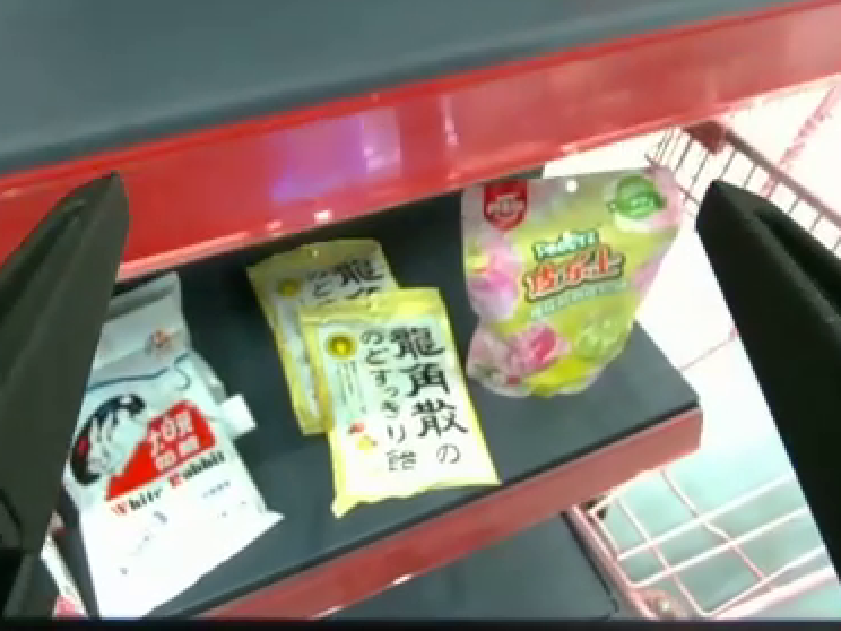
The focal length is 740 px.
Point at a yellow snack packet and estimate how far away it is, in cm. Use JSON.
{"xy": [405, 439], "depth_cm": 58.0}
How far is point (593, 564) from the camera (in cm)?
92.4
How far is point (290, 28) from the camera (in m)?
0.270
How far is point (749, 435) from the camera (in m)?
1.189
